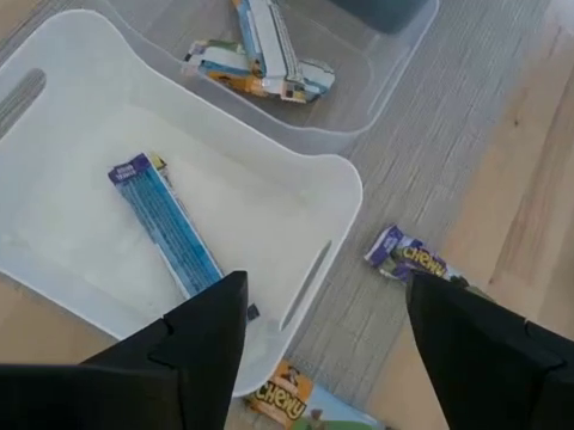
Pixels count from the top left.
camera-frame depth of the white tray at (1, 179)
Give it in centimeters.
~23.0 centimeters

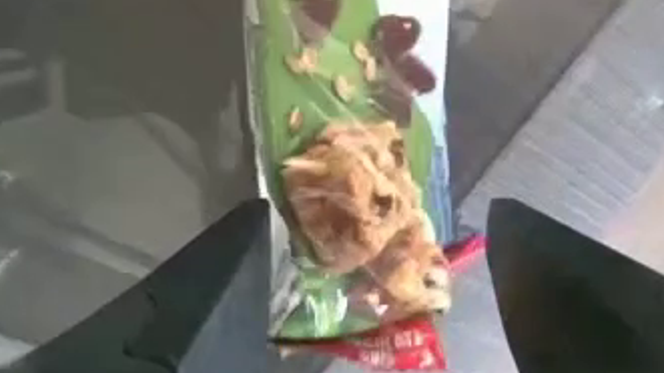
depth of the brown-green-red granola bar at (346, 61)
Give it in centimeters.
~8.8 centimeters

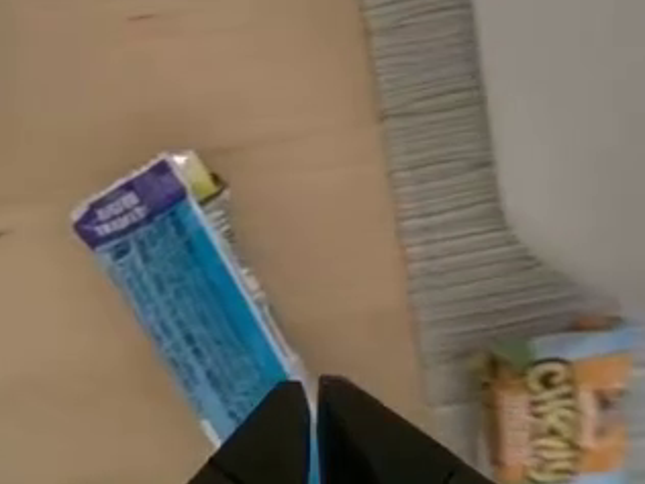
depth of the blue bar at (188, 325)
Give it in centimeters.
~15.9 centimeters

